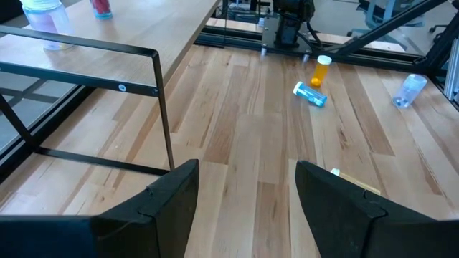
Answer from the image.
The approach-axis offset between the TCP and the yellow bottle near x=324, y=60 is 15.3 inches.
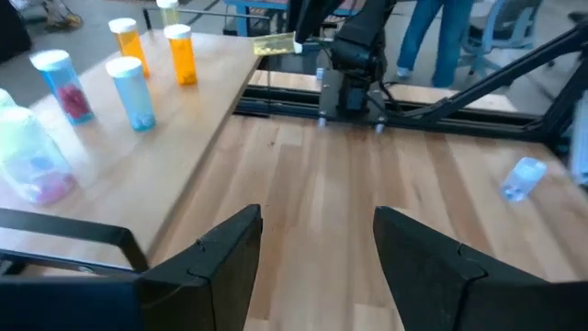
The approach-axis offset between the TCP and the yellow bottle near x=178, y=32 is 9.7 inches.
